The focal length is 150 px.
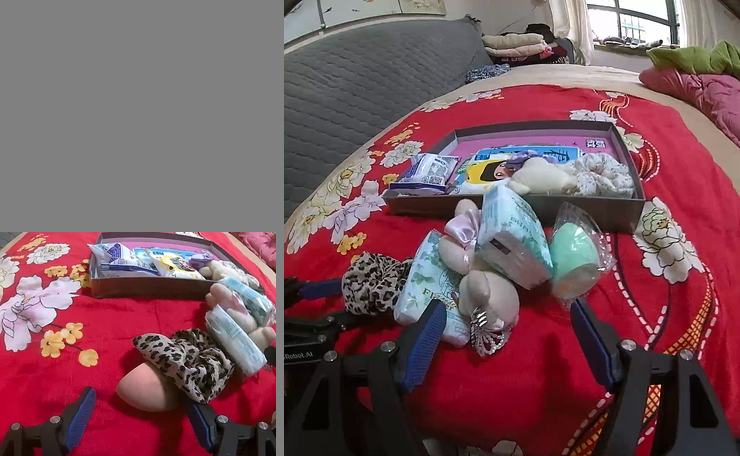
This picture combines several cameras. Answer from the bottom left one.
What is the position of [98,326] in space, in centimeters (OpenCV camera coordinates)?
(-4.1, -1.8, 15.3)

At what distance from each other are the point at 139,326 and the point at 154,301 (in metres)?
0.045

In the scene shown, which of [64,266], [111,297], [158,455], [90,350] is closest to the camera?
[158,455]

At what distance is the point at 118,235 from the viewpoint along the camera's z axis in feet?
0.944

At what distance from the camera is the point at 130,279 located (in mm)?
163

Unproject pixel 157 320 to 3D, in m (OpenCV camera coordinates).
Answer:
(0.023, -0.027, 0.171)

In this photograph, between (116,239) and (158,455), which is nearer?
(158,455)

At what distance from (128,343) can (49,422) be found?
104 millimetres

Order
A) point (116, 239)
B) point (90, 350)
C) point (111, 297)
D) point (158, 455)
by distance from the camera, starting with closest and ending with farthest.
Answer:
point (158, 455) < point (90, 350) < point (111, 297) < point (116, 239)

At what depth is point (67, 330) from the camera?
0.142 m

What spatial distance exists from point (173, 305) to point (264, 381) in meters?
0.164

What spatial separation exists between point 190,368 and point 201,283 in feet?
0.457

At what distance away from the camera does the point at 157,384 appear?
0.102 metres

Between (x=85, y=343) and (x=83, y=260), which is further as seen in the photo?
(x=83, y=260)

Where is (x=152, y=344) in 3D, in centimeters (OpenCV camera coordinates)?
(1.0, 0.0, 11.0)

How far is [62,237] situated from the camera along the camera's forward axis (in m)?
0.291

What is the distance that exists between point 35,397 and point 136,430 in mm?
98

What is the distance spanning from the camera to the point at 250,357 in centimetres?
10.4

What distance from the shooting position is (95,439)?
4.01 inches

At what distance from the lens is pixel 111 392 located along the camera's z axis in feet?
0.405

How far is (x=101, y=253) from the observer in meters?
0.191

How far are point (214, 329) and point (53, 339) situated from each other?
157mm

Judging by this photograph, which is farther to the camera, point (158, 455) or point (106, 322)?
point (106, 322)
